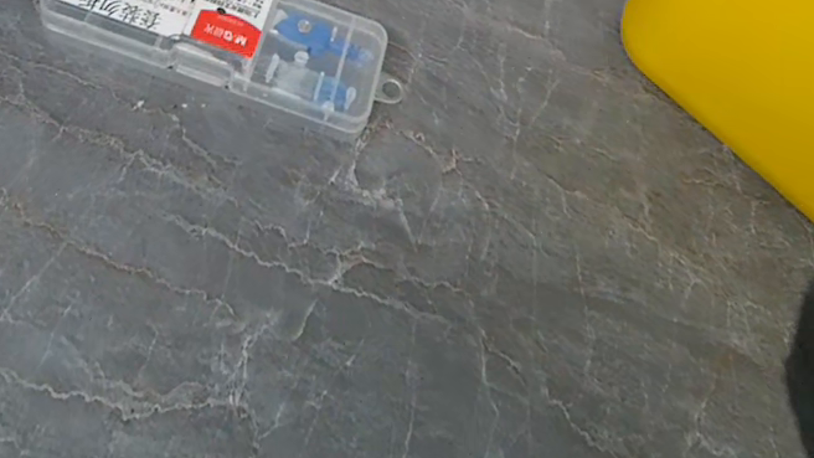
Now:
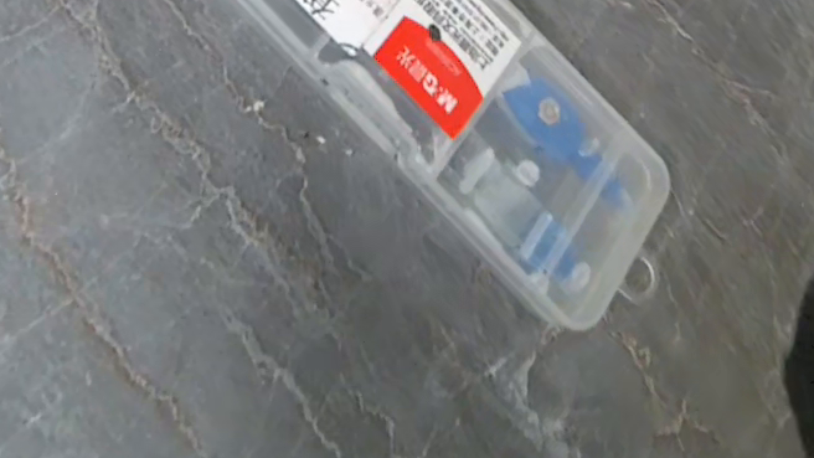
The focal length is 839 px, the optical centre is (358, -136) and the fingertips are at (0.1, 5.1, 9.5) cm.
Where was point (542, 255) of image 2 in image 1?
[325, 94]
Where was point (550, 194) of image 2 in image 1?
[319, 64]
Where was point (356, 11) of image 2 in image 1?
[172, 17]
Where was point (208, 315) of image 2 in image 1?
[151, 218]
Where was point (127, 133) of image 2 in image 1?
[66, 147]
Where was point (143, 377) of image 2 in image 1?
[124, 264]
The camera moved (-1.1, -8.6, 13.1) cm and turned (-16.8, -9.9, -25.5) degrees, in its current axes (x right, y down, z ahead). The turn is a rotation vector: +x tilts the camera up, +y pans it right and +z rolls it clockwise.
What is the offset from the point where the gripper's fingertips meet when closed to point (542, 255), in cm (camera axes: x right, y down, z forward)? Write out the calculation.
Same point in image 1: (325, 94)
Lens distortion: small
Without the rotation = (325, 94) rotated by (16.8, 9.9, 25.5) degrees = (426, -154)
Disparity in y = -154 − 255 = -409 px
Pixels from centre = -154 − (-136) = -18 px
Depth = (focal length × move down − pixels from centre × move ahead) / disparity = (839 × (-8.6) − (-18) × 13.1) / (-409) = (-7215.4 − (-235.8)) / (-409) = -6979.6 / (-409) = 17.1 cm
Right of the camera ≈ 3.8 cm
Down from the camera ≈ 7.4 cm
Offset = (right, down, depth) − fingertips = (3.8, 7.4, 17.1) − (0.1, 5.1, 9.5) = (3.7, 2.3, 7.6) cm
Between the fingers? no
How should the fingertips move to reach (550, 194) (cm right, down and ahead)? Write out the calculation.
Same point in image 1: (319, 64)
Lens distortion: small
Without the rotation = (319, 64) rotated by (16.8, 9.9, 25.5) degrees = (433, -182)
Disparity in y = -182 − 194 = -376 px
Pixels from centre = -182 − (-136) = -46 px
Depth = (focal length × move down − pixels from centre × move ahead) / disparity = (839 × (-8.6) − (-46) × 13.1) / (-376) = (-7215.4 − (-602.6)) / (-376) = -6612.8 / (-376) = 17.6 cm
Right of the camera ≈ 4.0 cm
Down from the camera ≈ 6.5 cm
Offset = (right, down, depth) − fingertips = (4.0, 6.5, 17.6) − (0.1, 5.1, 9.5) = (3.9, 1.4, 8.1) cm
Between the fingers? no
